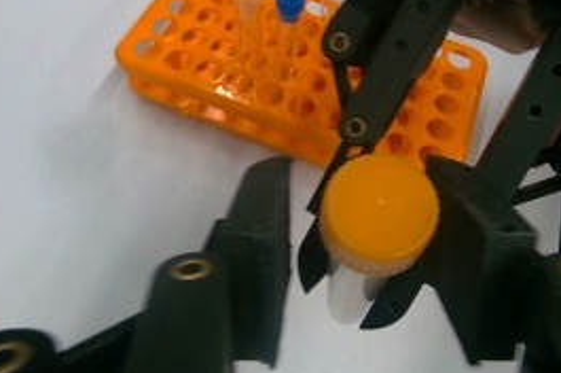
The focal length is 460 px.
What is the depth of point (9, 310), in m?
0.268
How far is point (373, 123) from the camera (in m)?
0.129
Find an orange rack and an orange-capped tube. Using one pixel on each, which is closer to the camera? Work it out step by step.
Orange rack: pixel (189, 73), depth ≈ 30.3 cm
Orange-capped tube: pixel (379, 212), depth ≈ 9.0 cm
Compare the depths: 9.0 < 30.3
Closer to the camera: orange-capped tube
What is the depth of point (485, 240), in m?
0.074
